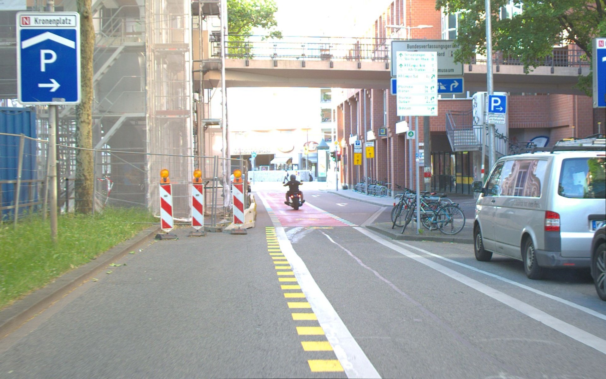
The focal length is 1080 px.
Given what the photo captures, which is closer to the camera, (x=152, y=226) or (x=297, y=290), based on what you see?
(x=297, y=290)

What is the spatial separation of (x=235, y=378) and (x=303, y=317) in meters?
3.46

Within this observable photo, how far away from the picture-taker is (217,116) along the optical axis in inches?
1623

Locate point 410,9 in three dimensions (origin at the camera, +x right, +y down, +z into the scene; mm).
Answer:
(5939, -9540, 58778)

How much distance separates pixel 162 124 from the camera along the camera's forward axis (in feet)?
102

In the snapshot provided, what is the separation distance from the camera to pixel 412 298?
523 inches

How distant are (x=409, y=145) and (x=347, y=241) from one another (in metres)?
40.1

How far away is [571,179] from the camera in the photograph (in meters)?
15.0

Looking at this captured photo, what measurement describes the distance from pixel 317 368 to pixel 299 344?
4.08ft

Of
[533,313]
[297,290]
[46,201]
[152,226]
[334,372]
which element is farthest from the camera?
[152,226]

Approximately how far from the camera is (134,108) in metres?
37.5

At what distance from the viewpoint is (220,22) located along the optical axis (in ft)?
147

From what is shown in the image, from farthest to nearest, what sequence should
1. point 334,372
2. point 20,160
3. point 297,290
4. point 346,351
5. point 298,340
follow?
1. point 20,160
2. point 297,290
3. point 298,340
4. point 346,351
5. point 334,372

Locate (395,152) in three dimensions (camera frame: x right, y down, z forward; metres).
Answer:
(6.29, -2.17, 71.58)

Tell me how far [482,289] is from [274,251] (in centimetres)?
748

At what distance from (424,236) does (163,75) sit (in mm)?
10106

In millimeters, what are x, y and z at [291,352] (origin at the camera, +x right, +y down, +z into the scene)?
(-78, 1425, 9323)

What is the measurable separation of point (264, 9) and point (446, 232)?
110 feet

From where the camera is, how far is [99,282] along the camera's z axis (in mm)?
15020

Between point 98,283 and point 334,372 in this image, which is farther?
point 98,283

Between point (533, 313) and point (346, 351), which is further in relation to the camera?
point (533, 313)

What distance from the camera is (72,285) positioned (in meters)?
13.6

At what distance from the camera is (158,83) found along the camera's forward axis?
31009mm
